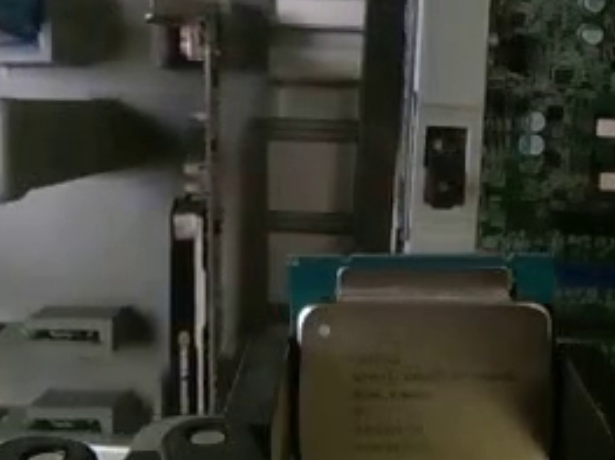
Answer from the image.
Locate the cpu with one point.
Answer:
(424, 421)
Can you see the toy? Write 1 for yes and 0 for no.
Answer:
0
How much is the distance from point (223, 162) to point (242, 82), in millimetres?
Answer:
35
